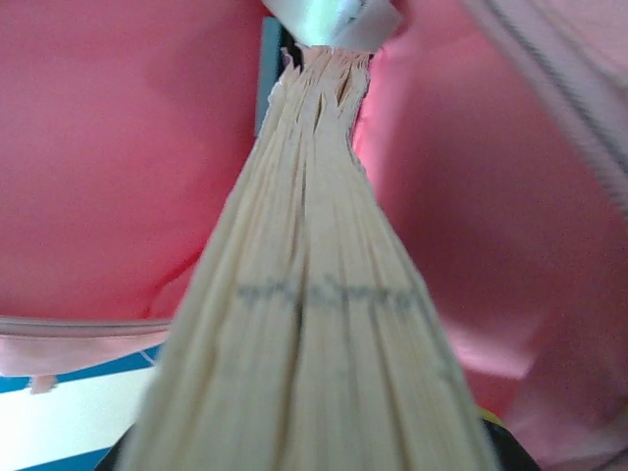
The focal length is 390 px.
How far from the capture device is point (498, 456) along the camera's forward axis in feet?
0.175

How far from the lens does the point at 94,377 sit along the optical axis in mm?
655

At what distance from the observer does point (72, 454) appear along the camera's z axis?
0.628 m

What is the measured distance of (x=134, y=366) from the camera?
2.265 ft

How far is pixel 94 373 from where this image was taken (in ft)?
2.148

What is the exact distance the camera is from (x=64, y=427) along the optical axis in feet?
2.047

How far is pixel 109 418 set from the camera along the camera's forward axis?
663mm
